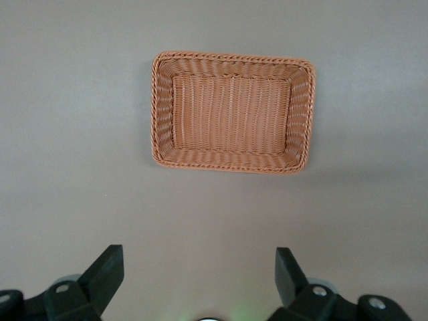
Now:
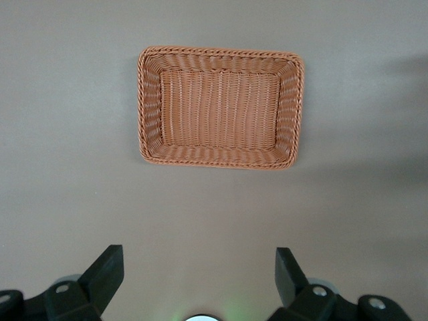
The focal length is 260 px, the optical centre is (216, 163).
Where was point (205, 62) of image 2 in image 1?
[218, 67]
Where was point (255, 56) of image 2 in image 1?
[268, 62]
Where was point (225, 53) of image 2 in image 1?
[237, 58]
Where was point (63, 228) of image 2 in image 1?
[73, 230]
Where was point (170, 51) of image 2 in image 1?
[184, 56]
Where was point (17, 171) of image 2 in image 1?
[28, 173]
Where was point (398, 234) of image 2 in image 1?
[406, 239]
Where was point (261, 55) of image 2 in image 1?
[273, 61]
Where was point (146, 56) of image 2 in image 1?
[160, 61]
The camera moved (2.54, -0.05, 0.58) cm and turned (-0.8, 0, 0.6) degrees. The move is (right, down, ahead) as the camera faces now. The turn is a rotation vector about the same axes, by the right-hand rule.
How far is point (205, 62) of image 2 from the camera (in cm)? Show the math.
Same point in image 1: (218, 67)
Lens distortion: small
Without the rotation = (218, 67) rotated by (0.8, 0, -0.6) degrees = (217, 63)
Parallax in x = 217 - 205 = 12 px
Pixels from centre = 217 - 216 = 1 px
Depth = (focal length * move right - pixels from centre * move ahead) / parallax = (260 * 2.54 - 1 * 0.58) / 12 = (660.4 - 0.58) / 12 = 659.82 / 12 = 55.0 cm
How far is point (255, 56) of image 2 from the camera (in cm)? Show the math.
Same point in image 1: (268, 62)
Lens distortion: small
Without the rotation = (268, 62) rotated by (0.8, 0, -0.6) degrees = (267, 57)
Parallax in x = 267 - 255 = 12 px
Pixels from centre = 267 - 216 = 51 px
Depth = (focal length * move right - pixels from centre * move ahead) / parallax = (260 * 2.54 - 51 * 0.58) / 12 = (660.4 - 29.58) / 12 = 630.82 / 12 = 52.6 cm
